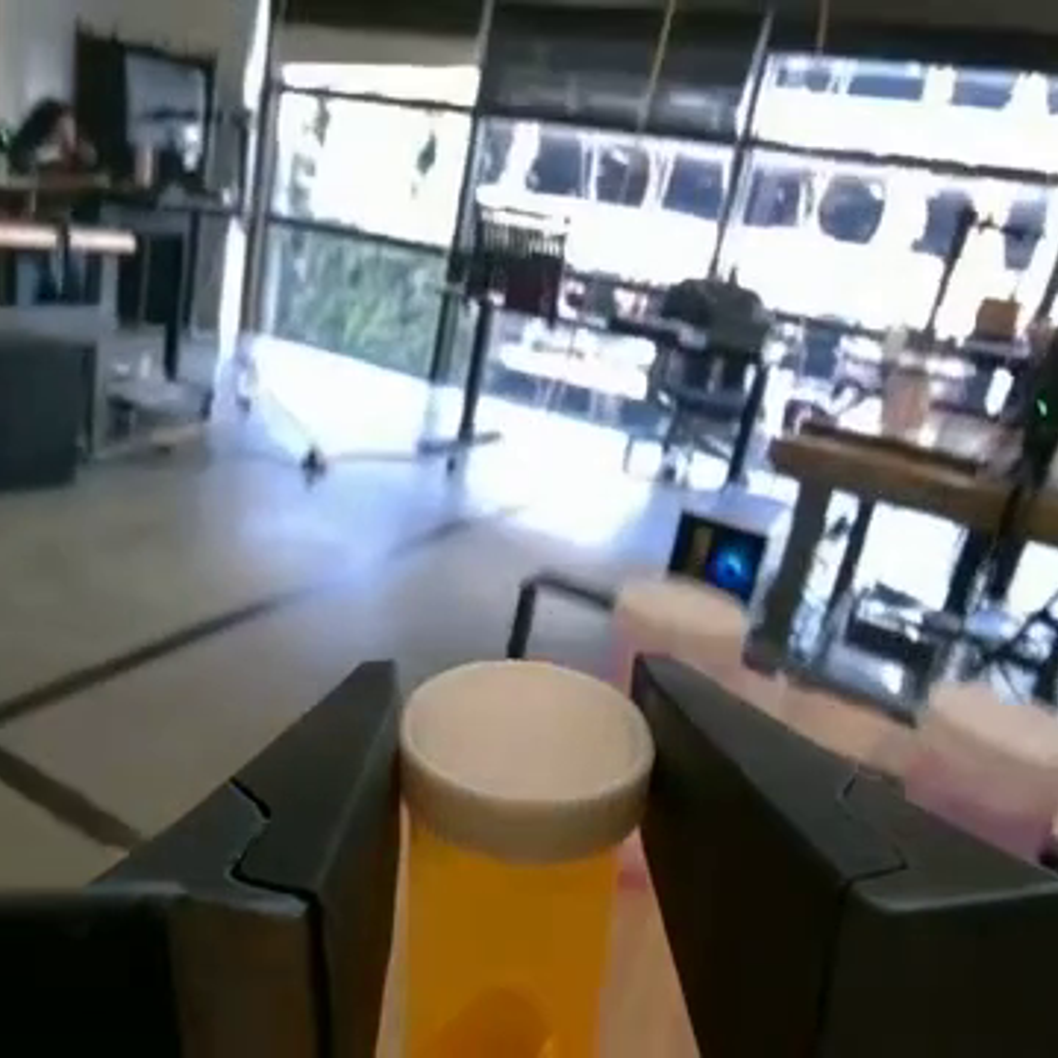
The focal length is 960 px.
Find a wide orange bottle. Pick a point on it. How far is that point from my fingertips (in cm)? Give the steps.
Where the fingertips would meet: at (509, 705), depth ≈ 11.0 cm
Wide orange bottle: at (524, 745), depth ≈ 9.2 cm
Forward = object depth - fingertip depth = 9.2 - 11.0 = -1.8 cm
Right of the fingertips ≈ 0.0 cm
Down from the fingertips ≈ 0.1 cm
Total distance = √(forward² + right² + down²) = √((-1.8)² + 0.0² + 0.1²) = 1.8 cm
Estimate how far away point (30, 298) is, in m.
3.409
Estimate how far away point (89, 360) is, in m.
3.192
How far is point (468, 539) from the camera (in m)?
3.327
